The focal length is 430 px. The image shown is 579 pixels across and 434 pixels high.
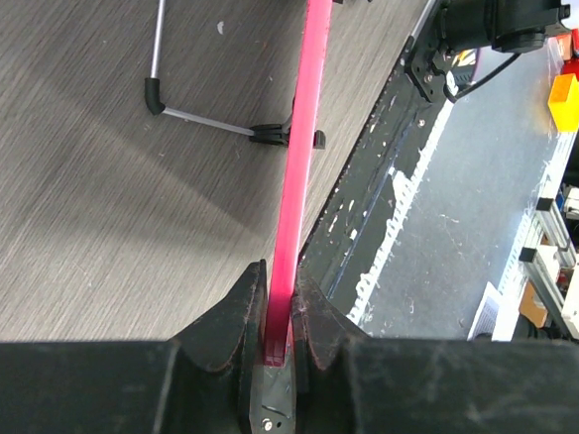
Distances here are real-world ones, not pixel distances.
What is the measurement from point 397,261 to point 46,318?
399 millimetres

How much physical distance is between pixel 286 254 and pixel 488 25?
20.00 inches

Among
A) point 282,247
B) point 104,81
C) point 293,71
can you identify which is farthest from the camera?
point 293,71

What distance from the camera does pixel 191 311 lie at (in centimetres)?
35.5

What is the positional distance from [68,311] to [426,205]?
0.451 m

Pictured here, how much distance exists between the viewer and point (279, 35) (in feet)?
1.271

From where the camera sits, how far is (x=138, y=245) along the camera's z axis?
1.046 ft

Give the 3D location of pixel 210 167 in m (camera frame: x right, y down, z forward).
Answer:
(-0.065, -0.041, 0.354)

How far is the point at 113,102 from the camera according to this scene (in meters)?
0.297

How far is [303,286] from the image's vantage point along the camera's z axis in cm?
11.7

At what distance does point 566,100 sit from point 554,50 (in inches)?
4.13

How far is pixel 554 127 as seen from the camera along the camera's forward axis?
2.880 ft

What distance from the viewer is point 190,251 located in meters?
0.349

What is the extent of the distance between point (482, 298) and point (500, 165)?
22.5 cm

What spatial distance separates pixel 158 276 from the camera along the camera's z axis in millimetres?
332

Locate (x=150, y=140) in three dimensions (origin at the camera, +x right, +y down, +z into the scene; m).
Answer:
(-0.104, -0.057, 0.317)

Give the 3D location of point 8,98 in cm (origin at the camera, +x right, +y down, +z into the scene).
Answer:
(-17.0, -7.2, 25.5)

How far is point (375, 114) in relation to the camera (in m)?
0.489

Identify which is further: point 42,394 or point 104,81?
point 104,81

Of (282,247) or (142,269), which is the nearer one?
(282,247)

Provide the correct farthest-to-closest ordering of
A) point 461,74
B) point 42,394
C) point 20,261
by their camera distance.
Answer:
1. point 461,74
2. point 20,261
3. point 42,394

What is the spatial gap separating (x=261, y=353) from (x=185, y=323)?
26.2cm

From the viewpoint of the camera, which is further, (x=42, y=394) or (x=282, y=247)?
(x=282, y=247)
